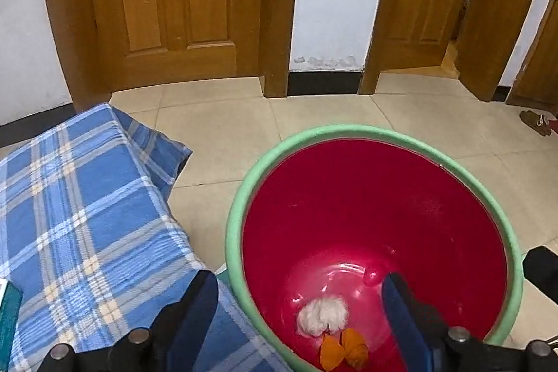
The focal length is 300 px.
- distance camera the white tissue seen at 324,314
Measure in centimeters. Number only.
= 39.1
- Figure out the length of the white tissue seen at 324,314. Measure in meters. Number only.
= 0.072
